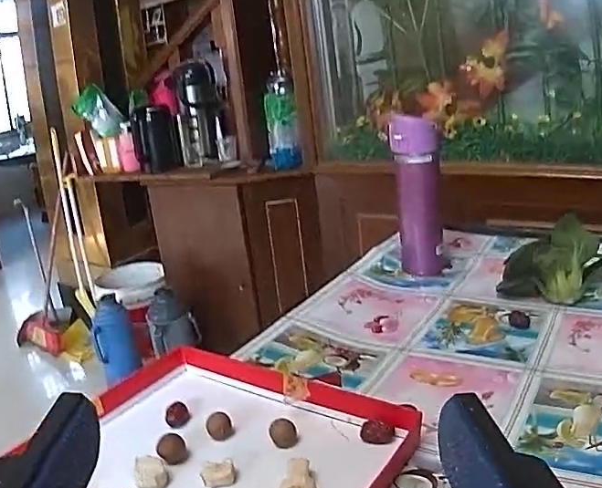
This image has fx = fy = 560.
Prompt: What distance is the surface at (397,45) from the camera at?
Response: From the viewpoint of this photo, the surface at (397,45) is 5.2 feet away.

Prompt: Which sits closer to the camera, the surface at (46,66) or the surface at (342,338), in this frame?
Response: Between the surface at (46,66) and the surface at (342,338), the one closer to the camera is the surface at (342,338).

Prompt: How far from the camera would you say the surface at (14,233) is?
Response: In camera coordinates, the surface at (14,233) has a depth of 13.8 feet.

Prompt: distance camera the surface at (105,264)
Response: The distance between the lens and the surface at (105,264) is 7.6 feet.

Prompt: Please report the distance between the lens and the surface at (97,295).
Response: The camera sees the surface at (97,295) at a depth of 6.8 feet.

Prompt: If I'm looking through this camera, how far away is the surface at (219,268)?
Response: The surface at (219,268) sits 6.2 feet from the camera.

